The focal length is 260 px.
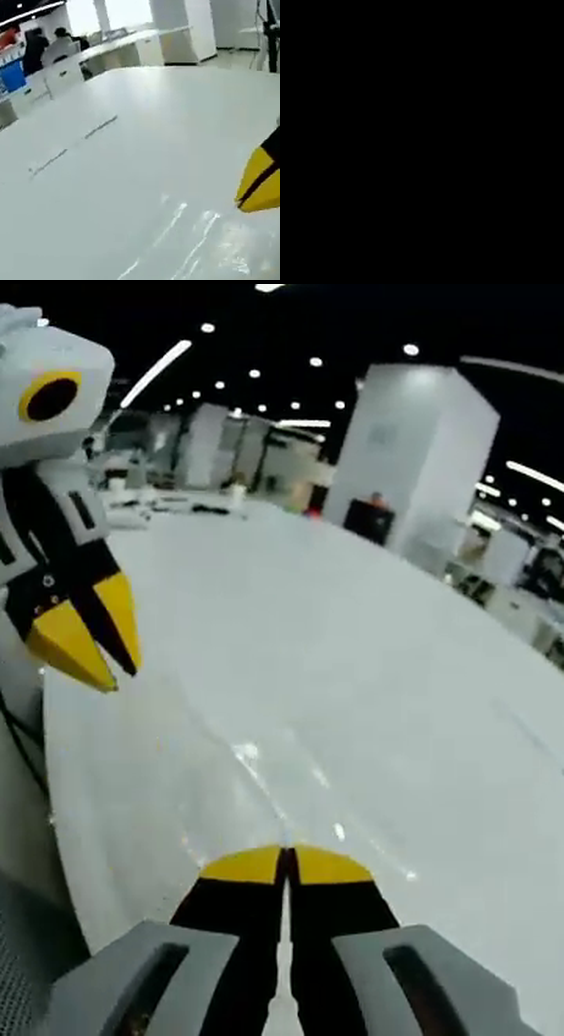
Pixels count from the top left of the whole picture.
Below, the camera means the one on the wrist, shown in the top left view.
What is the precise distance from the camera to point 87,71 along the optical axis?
11.547ft

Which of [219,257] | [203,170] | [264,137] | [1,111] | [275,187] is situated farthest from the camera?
[1,111]

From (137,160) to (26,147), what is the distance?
42.1 cm

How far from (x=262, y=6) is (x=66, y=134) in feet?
2.504

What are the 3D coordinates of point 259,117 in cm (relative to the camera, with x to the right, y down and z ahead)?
(24.2, -5.3, 49.7)

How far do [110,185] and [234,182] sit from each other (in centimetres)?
19.6

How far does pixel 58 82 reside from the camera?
8.204ft

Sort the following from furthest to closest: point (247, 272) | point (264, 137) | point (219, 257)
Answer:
1. point (264, 137)
2. point (219, 257)
3. point (247, 272)

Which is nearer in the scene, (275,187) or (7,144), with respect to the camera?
(275,187)

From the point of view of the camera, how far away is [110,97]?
888 millimetres

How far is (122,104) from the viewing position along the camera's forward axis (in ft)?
2.529

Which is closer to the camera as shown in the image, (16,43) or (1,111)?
(1,111)

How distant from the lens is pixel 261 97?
59.6 centimetres

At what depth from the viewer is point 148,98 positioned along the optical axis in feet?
2.502

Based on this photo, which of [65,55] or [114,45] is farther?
[65,55]

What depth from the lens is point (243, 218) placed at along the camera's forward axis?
28.0 cm

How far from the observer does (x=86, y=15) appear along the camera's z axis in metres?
5.782

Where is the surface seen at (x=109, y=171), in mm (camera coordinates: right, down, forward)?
(-54, 54, 456)

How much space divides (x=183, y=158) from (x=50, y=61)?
156.05 inches

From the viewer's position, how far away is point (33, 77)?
2.576 m

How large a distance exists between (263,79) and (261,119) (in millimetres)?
308

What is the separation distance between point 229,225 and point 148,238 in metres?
0.099

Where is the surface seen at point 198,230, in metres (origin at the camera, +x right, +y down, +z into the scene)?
(0.067, 0.105, 0.284)
